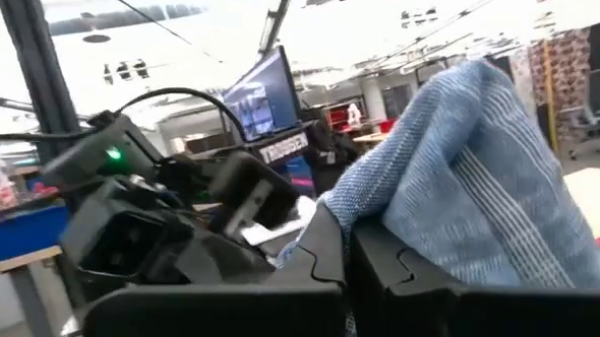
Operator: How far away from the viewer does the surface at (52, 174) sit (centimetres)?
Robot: It's 25.8 centimetres away.
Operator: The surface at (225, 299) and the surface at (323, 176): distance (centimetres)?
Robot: Somewhere around 52.6 centimetres.
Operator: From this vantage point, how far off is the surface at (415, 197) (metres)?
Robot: The depth is 0.084 metres.
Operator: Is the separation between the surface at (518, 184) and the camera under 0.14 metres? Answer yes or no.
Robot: Yes.
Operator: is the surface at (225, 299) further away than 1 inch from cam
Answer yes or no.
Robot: Yes.
